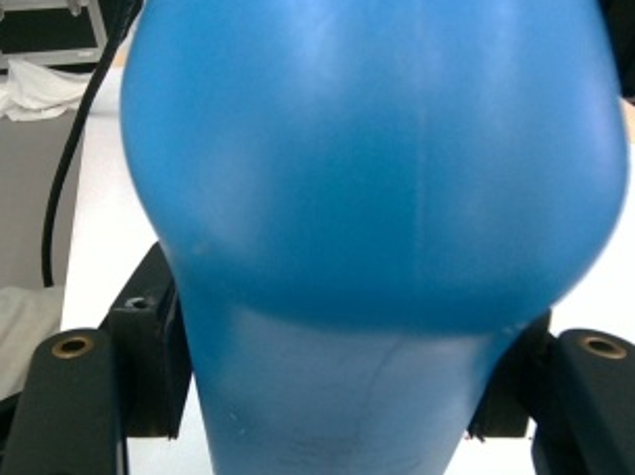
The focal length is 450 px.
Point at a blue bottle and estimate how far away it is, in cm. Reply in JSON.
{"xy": [375, 132], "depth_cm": 4.2}
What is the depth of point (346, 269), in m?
0.04
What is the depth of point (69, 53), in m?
1.76
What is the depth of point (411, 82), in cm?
4.1
